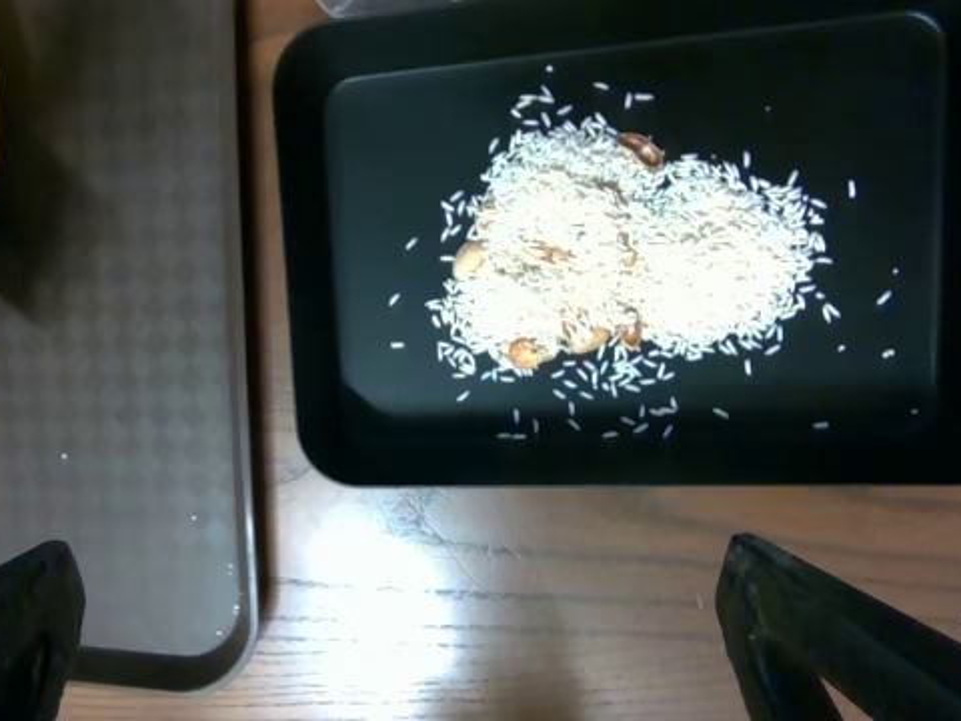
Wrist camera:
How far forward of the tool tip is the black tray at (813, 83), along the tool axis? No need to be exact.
21 cm

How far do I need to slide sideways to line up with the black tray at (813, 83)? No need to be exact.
right by 17 cm

